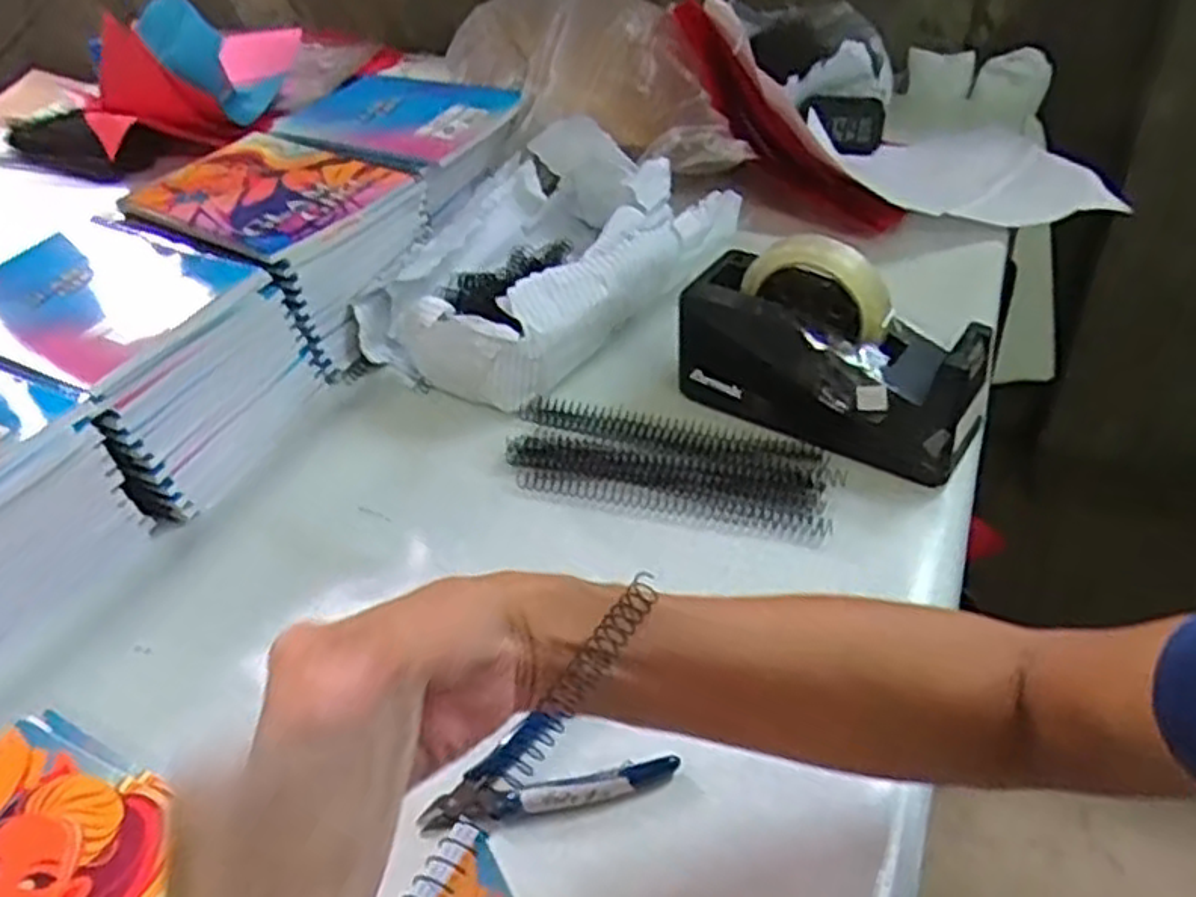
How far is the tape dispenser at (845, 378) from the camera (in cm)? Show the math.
Endpoints: (680, 293), (987, 408)
Physical size ≈ 21.7 cm
Size in pixels = √((987 − 680)² + (408 − 293)²) = 328 px
Focal length ≈ 890 px
Distance = focal length × physical size ÷ size in pixels = 890 × 21.7 ÷ 328 = 58.9 cm
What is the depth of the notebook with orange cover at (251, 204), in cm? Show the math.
Endpoints: (119, 206), (418, 178)
Physical size ≈ 24.3 cm
Size in pixels = √((418 − 119)² + (206 − 178)²) = 300 px
Distance = focal length × physical size ÷ size in pixels = 890 × 24.3 ÷ 300 = 72.1 cm
